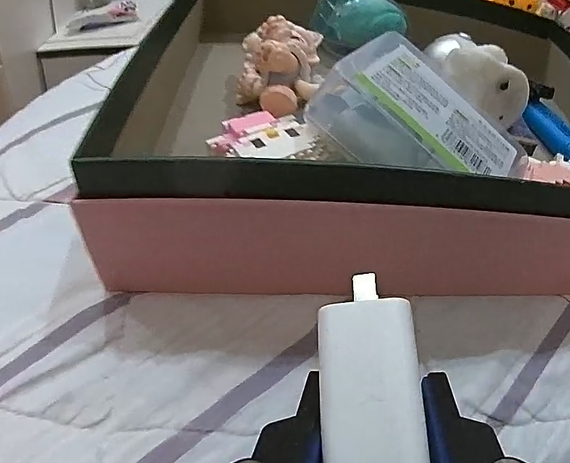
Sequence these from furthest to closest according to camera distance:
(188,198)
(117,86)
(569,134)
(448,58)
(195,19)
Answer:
(195,19) > (569,134) > (448,58) > (117,86) > (188,198)

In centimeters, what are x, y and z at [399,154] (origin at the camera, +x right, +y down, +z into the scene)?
(4.2, -2.9, 16.1)

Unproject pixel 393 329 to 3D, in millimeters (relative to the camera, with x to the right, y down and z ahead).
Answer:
(25, 22, 98)

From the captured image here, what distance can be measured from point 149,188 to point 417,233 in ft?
0.28

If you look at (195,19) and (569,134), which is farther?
(195,19)

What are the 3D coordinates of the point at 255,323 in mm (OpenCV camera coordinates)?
(-11, 32, 154)

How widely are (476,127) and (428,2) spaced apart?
0.583 feet

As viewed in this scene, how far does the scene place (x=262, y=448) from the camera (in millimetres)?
87

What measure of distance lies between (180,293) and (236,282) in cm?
2.3

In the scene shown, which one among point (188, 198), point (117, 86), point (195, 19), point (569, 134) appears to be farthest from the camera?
point (195, 19)

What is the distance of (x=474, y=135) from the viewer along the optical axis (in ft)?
0.56

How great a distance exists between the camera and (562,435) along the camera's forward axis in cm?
12.5

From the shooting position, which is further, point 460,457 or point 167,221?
point 167,221

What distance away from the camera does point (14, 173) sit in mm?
202

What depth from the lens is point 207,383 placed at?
5.42 inches

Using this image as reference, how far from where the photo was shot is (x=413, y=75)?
0.570 ft

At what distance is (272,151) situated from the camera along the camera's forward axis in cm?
17.3

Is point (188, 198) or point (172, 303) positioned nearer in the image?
point (188, 198)

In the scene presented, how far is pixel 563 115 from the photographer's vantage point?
27.9 cm

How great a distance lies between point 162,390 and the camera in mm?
135

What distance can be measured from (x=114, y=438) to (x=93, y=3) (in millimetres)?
1316

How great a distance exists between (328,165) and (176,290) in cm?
7.4

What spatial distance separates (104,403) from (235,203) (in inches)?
3.02
